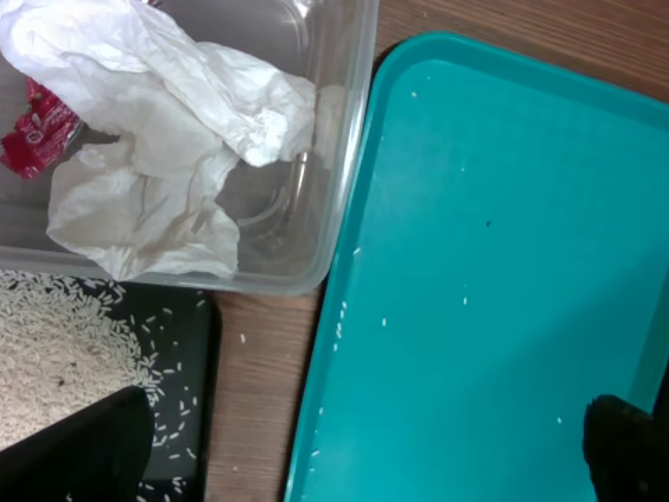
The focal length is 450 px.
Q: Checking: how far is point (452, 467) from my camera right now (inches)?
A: 14.3 in.
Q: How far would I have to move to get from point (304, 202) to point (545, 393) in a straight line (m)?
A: 0.257 m.
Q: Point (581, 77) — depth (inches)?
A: 12.2 in.
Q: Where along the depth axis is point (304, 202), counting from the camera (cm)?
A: 29.0 cm.
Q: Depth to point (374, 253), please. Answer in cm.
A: 32.3 cm.
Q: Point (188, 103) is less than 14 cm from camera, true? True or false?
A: False.
